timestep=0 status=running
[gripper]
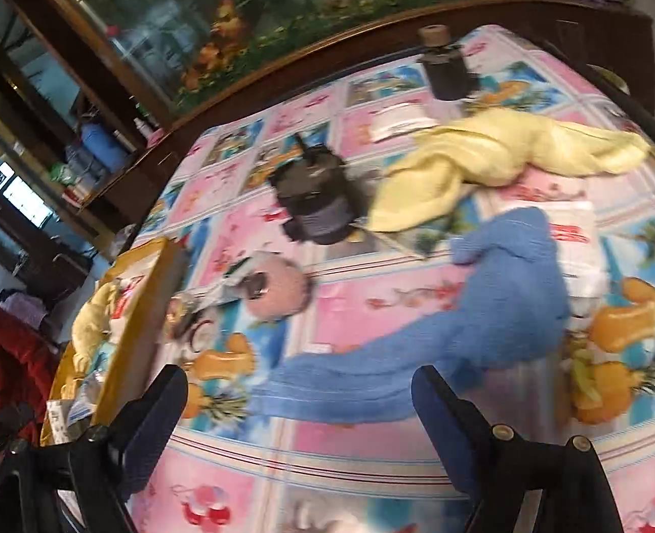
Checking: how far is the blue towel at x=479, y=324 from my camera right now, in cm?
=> 13.4 centimeters or so.
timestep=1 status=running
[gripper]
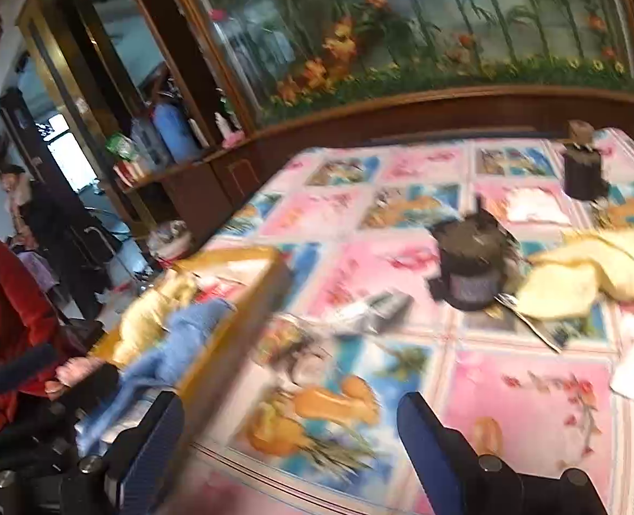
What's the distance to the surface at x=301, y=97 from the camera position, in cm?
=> 134.8 centimeters or so.
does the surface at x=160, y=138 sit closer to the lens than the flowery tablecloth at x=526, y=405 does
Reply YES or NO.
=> NO
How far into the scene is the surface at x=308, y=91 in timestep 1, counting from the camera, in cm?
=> 131.8 centimeters, roughly.
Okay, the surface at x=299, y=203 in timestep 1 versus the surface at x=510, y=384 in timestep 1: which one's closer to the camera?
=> It looks like the surface at x=510, y=384 in timestep 1 is nearer.
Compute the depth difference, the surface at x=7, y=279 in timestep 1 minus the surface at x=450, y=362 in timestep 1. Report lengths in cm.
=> Depth difference is 42.4 centimeters.
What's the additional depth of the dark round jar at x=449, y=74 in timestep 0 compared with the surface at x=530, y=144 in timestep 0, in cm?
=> The gap is 11.4 centimeters.
